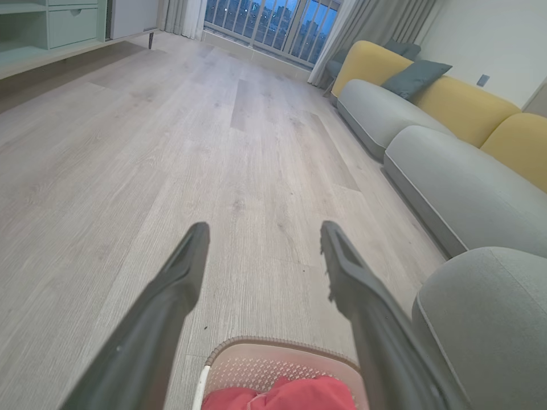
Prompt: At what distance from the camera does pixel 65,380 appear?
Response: Estimated at 0.461 metres.

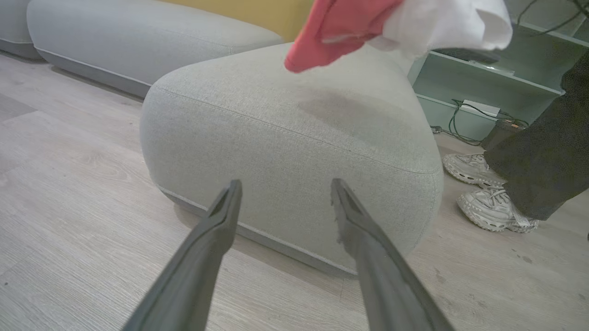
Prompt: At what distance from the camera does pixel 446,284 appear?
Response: Estimated at 0.575 metres.

